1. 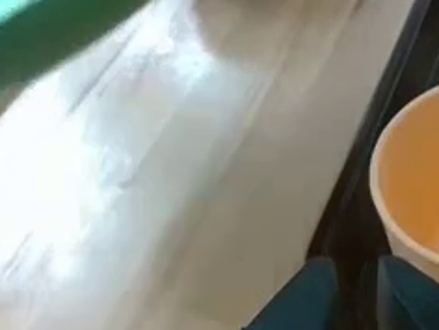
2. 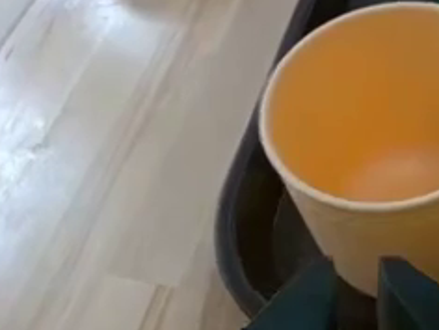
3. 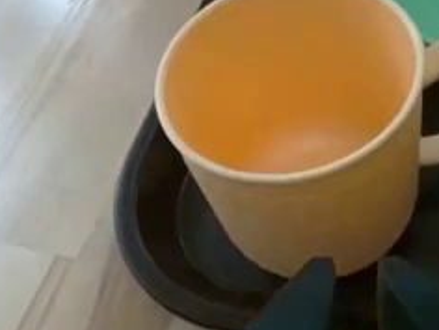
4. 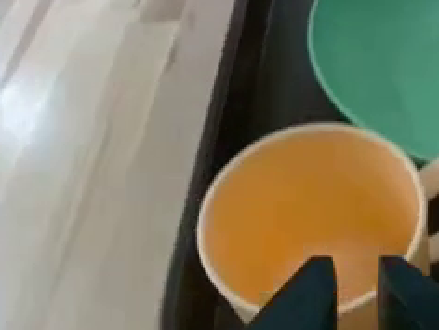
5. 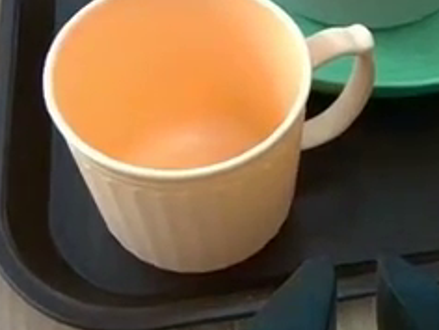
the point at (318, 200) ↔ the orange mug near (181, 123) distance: 0.070 m.
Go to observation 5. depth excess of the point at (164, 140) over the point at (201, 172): 0.081 m.
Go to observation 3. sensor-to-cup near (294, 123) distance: 0.256 m.
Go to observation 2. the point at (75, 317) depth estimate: 0.306 m.
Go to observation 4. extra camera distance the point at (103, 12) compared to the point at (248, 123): 0.143 m.
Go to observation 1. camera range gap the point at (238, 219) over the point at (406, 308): 0.261 m.
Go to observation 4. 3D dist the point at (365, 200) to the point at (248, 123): 0.143 m.
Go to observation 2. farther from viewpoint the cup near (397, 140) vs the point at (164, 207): The point at (164, 207).
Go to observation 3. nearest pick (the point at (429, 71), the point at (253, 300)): The point at (429, 71).
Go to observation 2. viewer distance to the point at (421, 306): 0.080 m.
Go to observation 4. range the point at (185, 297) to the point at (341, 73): 0.161 m.
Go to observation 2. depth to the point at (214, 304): 0.280 m.
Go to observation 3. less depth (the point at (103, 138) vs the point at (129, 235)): The point at (129, 235).
